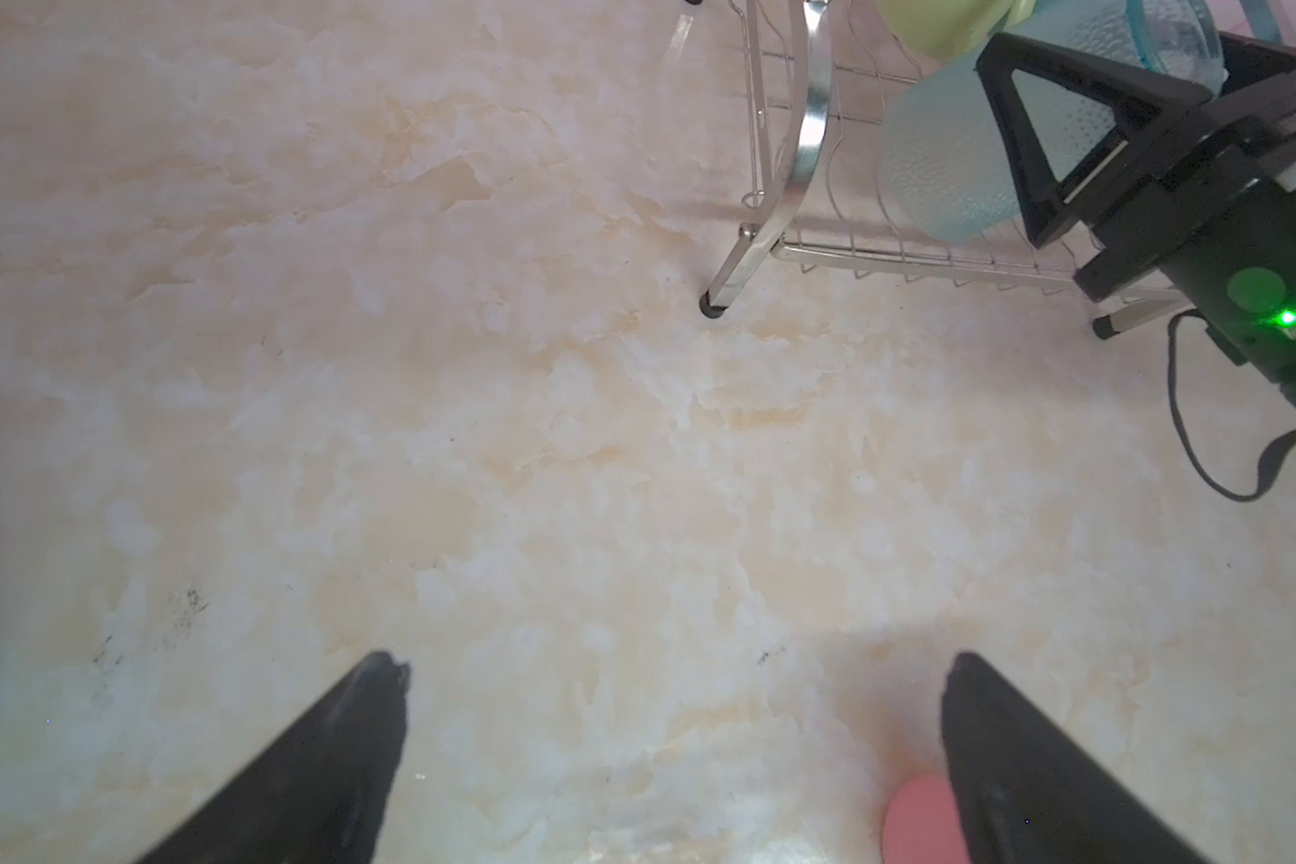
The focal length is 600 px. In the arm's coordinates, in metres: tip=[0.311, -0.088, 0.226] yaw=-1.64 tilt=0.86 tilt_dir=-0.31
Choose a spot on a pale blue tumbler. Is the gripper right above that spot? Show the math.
Pale blue tumbler: pixel (1140, 20)
Going straight down, the gripper lands at: (539, 623)
Error right in the image ~ 0.187 m
Error up in the image ~ 0.197 m
Image right, in the arm's axes = (cos(yaw), sin(yaw)) = (cos(-1.64), sin(-1.64)) = (-0.069, -0.998)
Image up, in the arm's axes = (-sin(yaw), cos(yaw)) = (0.998, -0.069)
Move = error right * image right + error up * image up = 0.187 * (-0.069, -0.998) + 0.197 * (0.998, -0.069) = (0.184, -0.200) m
New position = tip + move = (0.311, -0.088) + (0.184, -0.200) = (0.495, -0.288) m
Distance to move = sqrt(0.184**2 + (-0.200)**2) = 0.272 m
Lined up (within 0.02 m)? 0.272 >= 0.02, so no
